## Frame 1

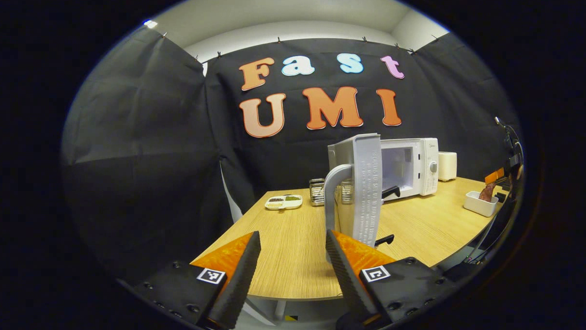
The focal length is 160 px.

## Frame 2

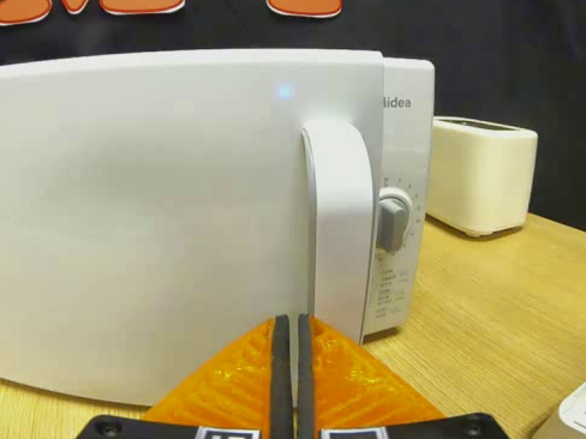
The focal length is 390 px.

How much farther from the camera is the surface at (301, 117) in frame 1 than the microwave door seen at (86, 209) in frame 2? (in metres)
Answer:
0.785 meters.
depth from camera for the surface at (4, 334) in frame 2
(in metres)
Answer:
About 0.169 meters.
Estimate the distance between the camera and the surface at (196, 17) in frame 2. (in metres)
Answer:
About 0.555 meters.
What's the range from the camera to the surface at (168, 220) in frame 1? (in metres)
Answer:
About 0.506 meters.
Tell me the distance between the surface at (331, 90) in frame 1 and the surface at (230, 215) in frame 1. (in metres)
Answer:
About 1.225 meters.
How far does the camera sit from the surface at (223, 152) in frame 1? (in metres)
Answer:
About 1.013 meters.
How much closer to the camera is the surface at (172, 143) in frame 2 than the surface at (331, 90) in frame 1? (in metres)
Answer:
0.742 meters.
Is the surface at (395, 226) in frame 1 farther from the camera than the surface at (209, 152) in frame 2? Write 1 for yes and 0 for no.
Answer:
1
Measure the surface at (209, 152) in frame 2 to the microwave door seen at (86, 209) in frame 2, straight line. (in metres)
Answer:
About 0.061 meters.
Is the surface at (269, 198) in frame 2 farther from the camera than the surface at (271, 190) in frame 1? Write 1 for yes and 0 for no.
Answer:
0
